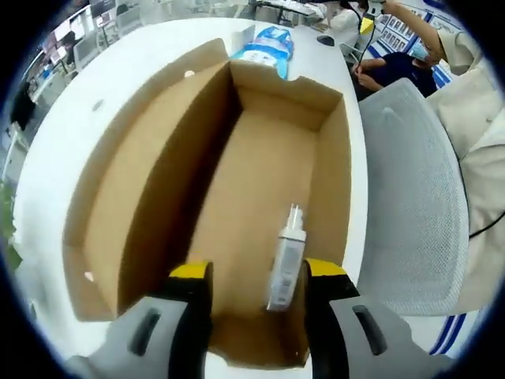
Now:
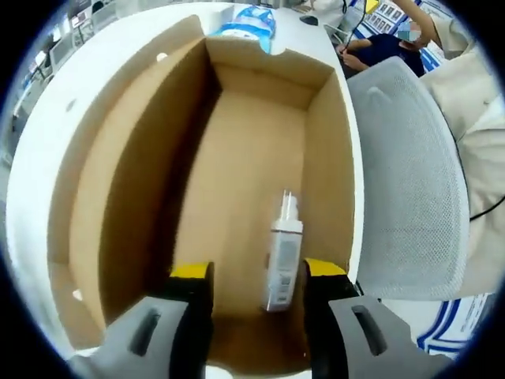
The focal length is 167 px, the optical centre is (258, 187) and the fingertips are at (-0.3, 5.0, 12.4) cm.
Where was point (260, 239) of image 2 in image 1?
[267, 244]
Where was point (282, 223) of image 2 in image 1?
[288, 231]
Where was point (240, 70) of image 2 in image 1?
[259, 93]
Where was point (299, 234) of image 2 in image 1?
[302, 242]
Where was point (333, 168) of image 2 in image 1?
[335, 185]
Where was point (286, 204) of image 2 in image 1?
[293, 215]
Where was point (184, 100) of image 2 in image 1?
[209, 119]
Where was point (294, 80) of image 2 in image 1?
[307, 105]
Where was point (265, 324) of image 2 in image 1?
[264, 323]
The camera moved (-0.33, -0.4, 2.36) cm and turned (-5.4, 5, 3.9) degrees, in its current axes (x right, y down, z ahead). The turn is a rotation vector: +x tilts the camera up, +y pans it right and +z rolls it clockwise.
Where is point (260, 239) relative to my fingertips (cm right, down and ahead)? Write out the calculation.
Same point in image 1: (267, 244)
Lens distortion: too large to triangulate
Estimated depth ≈ 16.4 cm
Right of the camera = (x - centre x) × depth / focal length = (260 - 258) × 16.4 / 167 = 0.2 cm
Down from the camera = (y - centre y) × depth / focal length = (239 - 187) × 16.4 / 167 = 5.1 cm
Offset = (right, down, depth) - fingertips = (0.2, 5.1, 16.4) - (-0.3, 5.0, 12.4) = (0.5, 0.1, 4.0) cm
If I closed now, would that point be between the fingertips? no
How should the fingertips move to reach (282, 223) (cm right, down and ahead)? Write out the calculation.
Same point in image 1: (288, 231)
Lens distortion: too large to triangulate
Estimated depth ≈ 14.6 cm
Right of the camera = (x - centre x) × depth / focal length = (282 - 258) × 14.6 / 167 = 2.1 cm
Down from the camera = (y - centre y) × depth / focal length = (223 - 187) × 14.6 / 167 = 3.1 cm
Offset = (right, down, depth) - fingertips = (2.1, 3.1, 14.6) - (-0.3, 5.0, 12.4) = (2.4, -1.9, 2.2) cm
If I closed now, would that point be between the fingertips? no
